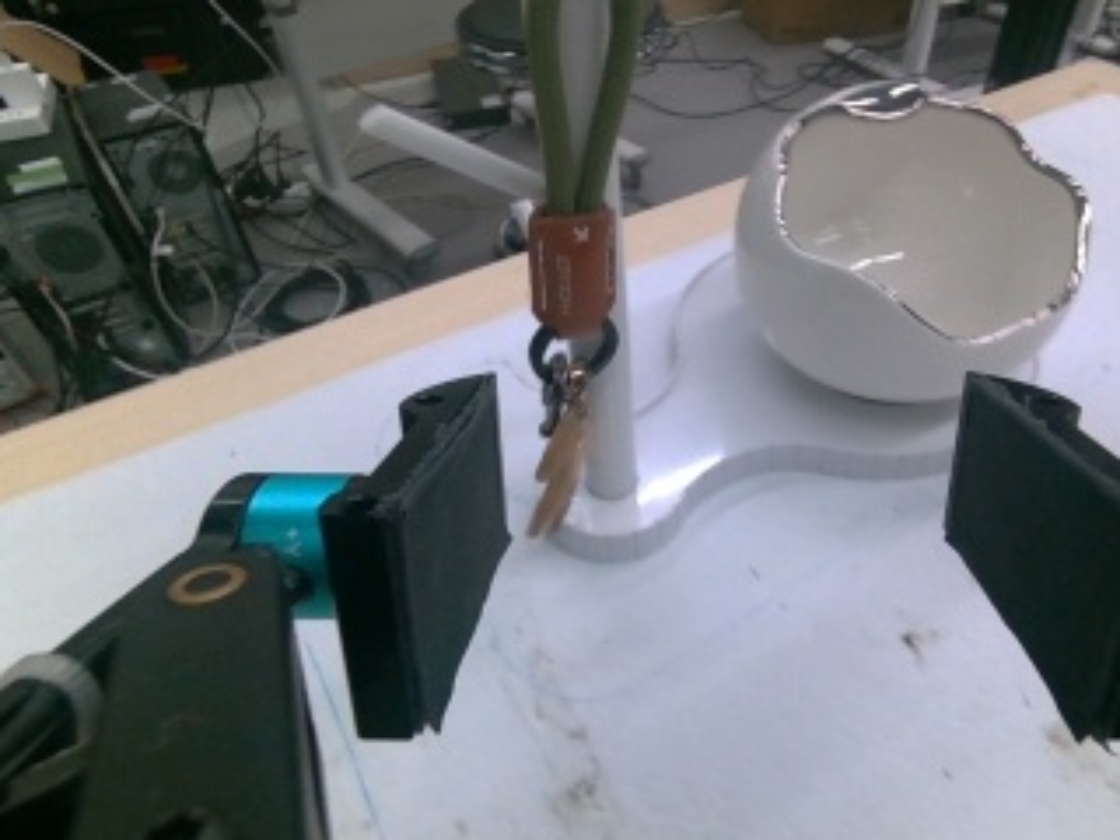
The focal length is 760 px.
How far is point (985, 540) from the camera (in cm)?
10.0
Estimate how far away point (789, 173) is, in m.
0.300
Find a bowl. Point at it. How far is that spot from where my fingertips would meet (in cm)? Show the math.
Where the fingertips would meet: pixel (726, 470), depth ≈ 11.4 cm
Bowl: pixel (911, 232), depth ≈ 34.8 cm
Forward = object depth - fingertip depth = 34.8 - 11.4 = 23.4 cm
Right of the fingertips ≈ 10.5 cm
Down from the fingertips ≈ -9.3 cm
Straight-line distance = √(forward² + right² + down²) = √(23.4² + 10.5² + (-9.3)²) = 27.3 cm
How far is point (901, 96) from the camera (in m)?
0.297
